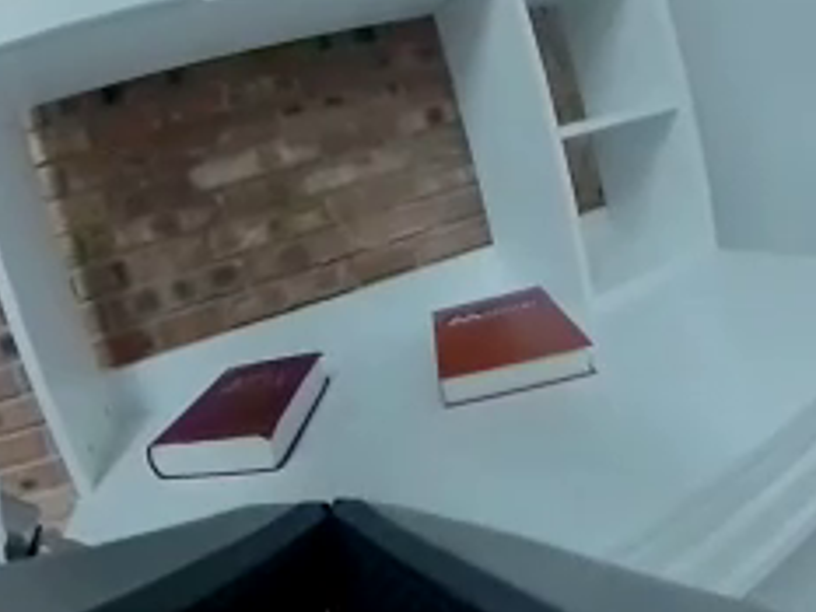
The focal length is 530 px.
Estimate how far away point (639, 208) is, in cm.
88.3
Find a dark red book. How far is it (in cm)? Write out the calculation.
Position in the image: (509, 340)
Endpoints: (441, 358), (577, 327)
Size in pixels = √((577 − 441)² + (358 − 327)²) = 139 px
True size ≈ 16.3 cm
Distance from the camera = focal length × true size ÷ size in pixels = 530 × 16.3 ÷ 139 = 62.2 cm
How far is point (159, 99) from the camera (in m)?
0.836
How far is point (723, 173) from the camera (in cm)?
97.8
